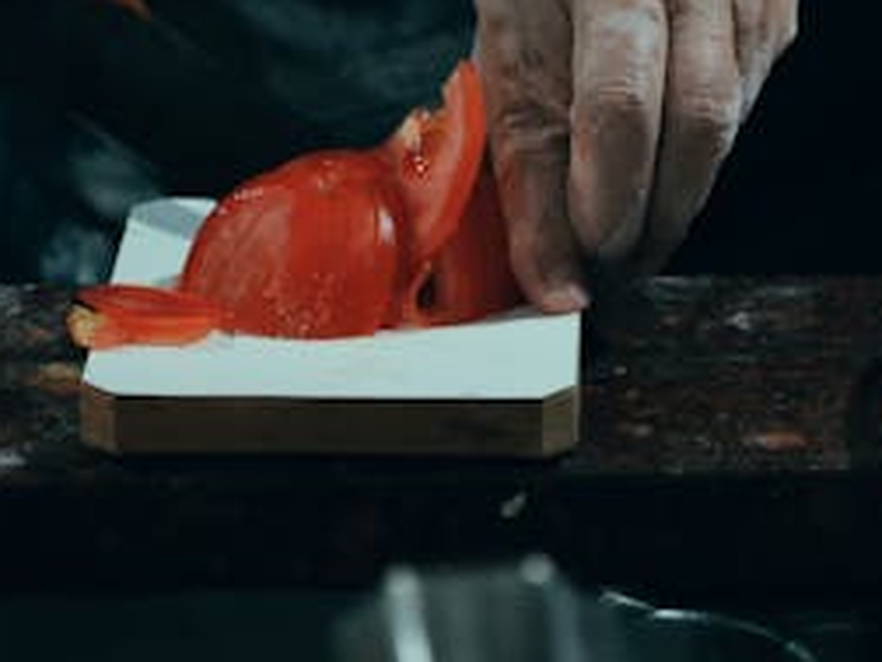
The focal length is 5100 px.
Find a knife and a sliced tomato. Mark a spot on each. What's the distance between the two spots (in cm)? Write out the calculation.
Knife: at (85, 43), depth ≈ 197.9 cm
Sliced tomato: at (302, 246), depth ≈ 160.3 cm
Difference in the image plane ≈ 12.1 cm
Depth difference = 197.9 − 160.3 = 37.6 cm
Straight-line distance = √(difference in the image plane² + depth difference²) = √(12.1² + 37.6²) = 39.5 cm
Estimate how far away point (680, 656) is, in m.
1.569
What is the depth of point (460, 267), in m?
1.637
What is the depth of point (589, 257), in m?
1.665
